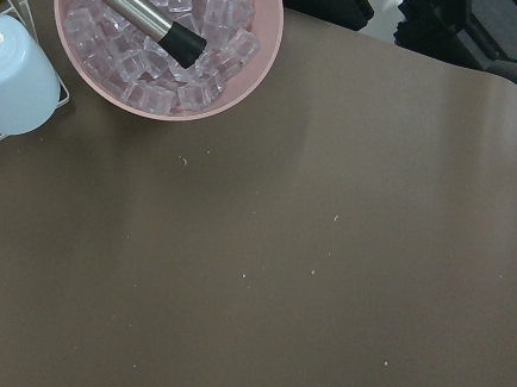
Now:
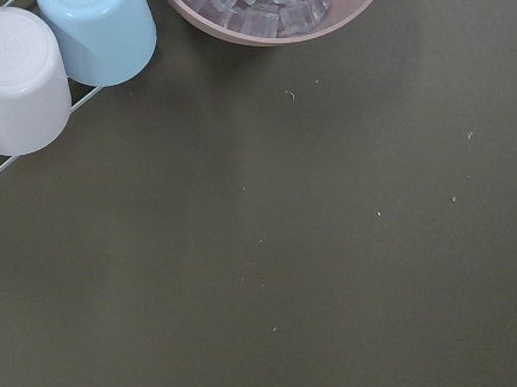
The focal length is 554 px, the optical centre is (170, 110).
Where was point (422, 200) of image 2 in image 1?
[284, 269]
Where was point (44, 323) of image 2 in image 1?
out of view
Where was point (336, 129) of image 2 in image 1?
[218, 196]
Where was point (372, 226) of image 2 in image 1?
[236, 287]
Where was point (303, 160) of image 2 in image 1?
[184, 219]
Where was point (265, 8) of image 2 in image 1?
[166, 84]
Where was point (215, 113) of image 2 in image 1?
[113, 167]
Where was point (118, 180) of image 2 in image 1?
[16, 215]
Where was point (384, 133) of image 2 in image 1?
[260, 205]
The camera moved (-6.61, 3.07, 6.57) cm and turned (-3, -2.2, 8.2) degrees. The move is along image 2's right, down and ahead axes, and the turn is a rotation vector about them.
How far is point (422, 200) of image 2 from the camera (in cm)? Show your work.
Same point in image 1: (284, 269)
Lens distortion: small
Corrected for the turn = (284, 269) rotated by (3, 2.2, -8.2) degrees = (324, 220)
Disparity in x = 324 - 422 = -98 px
Pixels from centre = 324 - 170 = 154 px
Depth = (focal length * move right - pixels from centre * move ahead) / disparity = (554 * (-6.61) - 154 * 6.57) / (-98) = (-3661.94 - 1011.78) / (-98) = -4673.72 / (-98) = 47.7 cm
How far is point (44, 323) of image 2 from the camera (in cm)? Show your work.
Same point in image 1: out of view, so can't triangulate
Estimated depth: about 43.3 cm
